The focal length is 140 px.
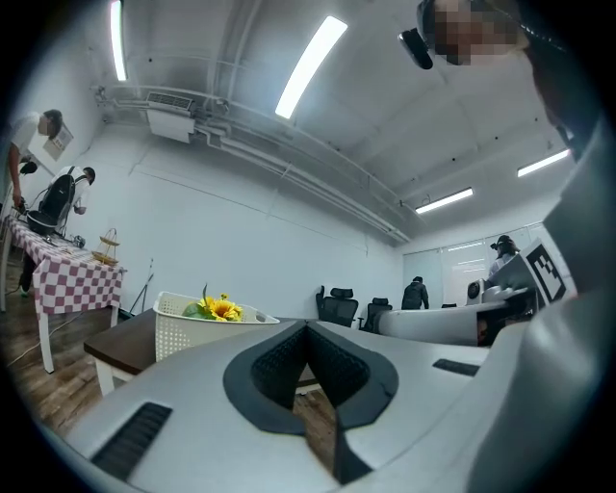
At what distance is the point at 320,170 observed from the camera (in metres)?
2.718

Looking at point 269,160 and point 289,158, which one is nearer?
point 269,160

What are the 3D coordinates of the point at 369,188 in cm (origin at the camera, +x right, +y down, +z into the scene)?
(131.2, -124.1, 284.2)

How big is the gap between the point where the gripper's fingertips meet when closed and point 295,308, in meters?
2.216

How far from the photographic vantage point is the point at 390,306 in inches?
94.83

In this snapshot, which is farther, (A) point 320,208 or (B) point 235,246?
(A) point 320,208

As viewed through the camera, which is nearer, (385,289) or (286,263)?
(286,263)

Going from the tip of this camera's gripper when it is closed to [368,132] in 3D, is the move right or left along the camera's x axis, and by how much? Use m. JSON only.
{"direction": "right", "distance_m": 1.048}

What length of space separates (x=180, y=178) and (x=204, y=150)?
2.149 ft

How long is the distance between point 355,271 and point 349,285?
33.9 cm

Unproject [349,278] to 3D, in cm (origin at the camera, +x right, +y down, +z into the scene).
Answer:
(82.8, 63.5, 274.3)

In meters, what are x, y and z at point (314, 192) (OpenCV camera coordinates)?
(0.114, -0.924, 2.379)

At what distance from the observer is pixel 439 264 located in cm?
266.6

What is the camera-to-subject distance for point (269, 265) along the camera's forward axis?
2.093 m

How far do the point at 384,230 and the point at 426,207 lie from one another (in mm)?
1061

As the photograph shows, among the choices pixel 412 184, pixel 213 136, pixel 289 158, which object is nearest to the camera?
pixel 213 136

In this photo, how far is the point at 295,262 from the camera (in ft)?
7.542

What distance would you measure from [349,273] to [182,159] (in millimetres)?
3594

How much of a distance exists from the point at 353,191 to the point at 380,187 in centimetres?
70.3

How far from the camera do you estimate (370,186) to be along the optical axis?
314.1 centimetres

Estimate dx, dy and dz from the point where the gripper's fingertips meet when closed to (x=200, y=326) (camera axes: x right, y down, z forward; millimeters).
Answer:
(-250, 130, 151)

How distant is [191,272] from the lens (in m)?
1.569

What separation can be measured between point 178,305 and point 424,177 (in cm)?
406.0

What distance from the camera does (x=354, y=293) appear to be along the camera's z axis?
2.722m

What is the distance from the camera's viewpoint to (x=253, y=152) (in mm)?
1748

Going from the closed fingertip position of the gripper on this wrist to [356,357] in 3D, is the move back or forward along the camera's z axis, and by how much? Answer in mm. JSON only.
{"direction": "back", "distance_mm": 46}

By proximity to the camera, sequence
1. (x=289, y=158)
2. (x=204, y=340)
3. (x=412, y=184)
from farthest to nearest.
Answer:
(x=412, y=184)
(x=289, y=158)
(x=204, y=340)
